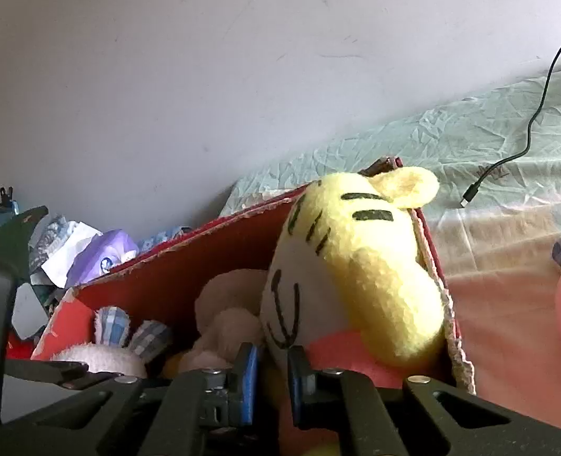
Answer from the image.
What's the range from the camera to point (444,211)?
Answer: ~0.359 m
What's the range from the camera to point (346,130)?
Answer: ~0.609 m
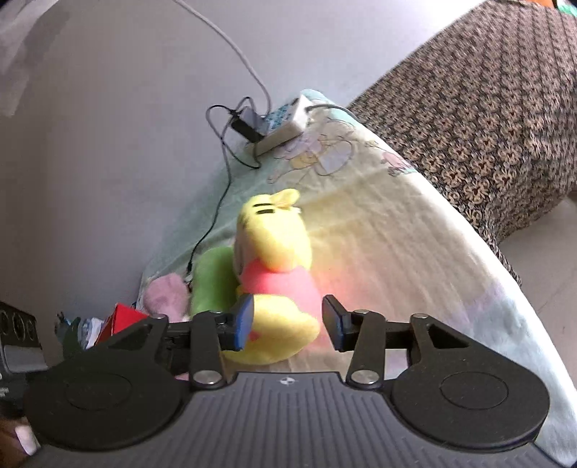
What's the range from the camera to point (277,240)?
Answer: ~0.226 m
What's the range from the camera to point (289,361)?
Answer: ~0.251 m
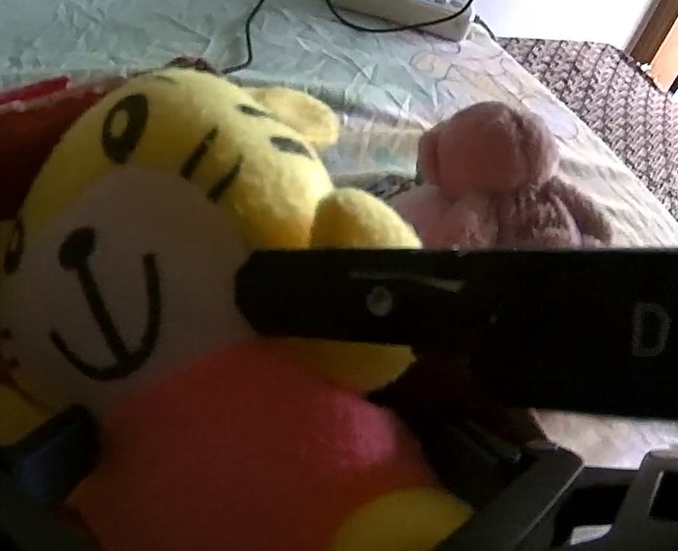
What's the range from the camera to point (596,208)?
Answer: ~0.259 m
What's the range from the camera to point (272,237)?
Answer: ~0.122 m
